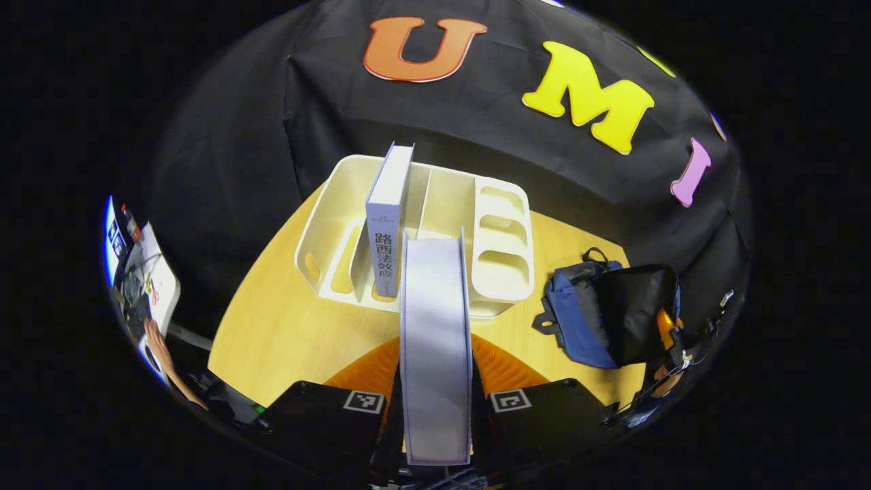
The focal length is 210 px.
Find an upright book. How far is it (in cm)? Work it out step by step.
Position in the image: (390, 224)
Edges: (366, 217), (400, 222)
Size in pixels = sqrt((400 - 366)**2 + (222 - 217)**2) = 34 px
Real size ~ 3.6 cm
Distance = focal length * real size / size in pixels = 210 * 3.6 / 34 = 22.2 cm
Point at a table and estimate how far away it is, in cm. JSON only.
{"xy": [293, 334], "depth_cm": 28.7}
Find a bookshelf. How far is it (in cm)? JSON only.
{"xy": [327, 224], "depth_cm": 33.4}
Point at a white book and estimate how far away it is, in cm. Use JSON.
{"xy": [435, 339], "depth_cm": 10.7}
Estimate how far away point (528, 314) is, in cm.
40.6
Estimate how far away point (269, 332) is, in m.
0.27
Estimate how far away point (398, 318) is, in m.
0.35
